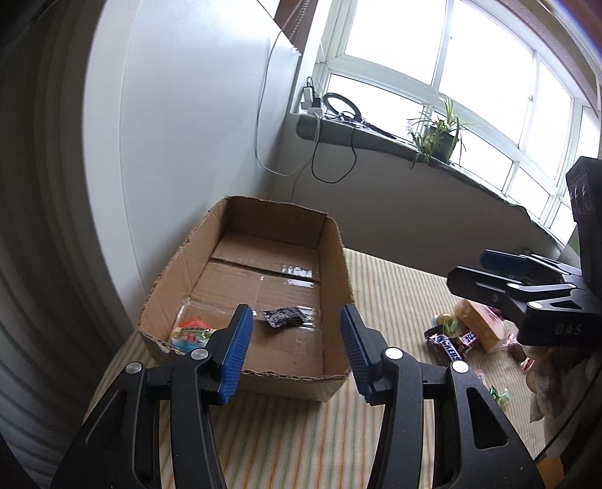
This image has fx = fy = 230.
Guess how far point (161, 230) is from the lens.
0.223 meters.
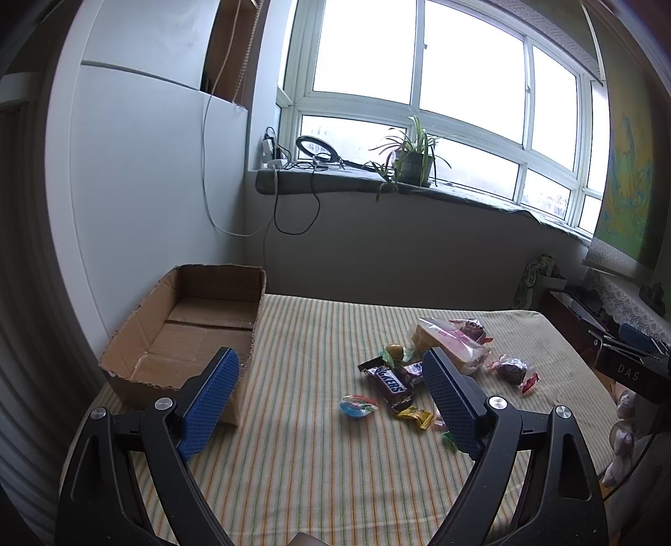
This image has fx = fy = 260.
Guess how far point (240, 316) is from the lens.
0.386 meters.
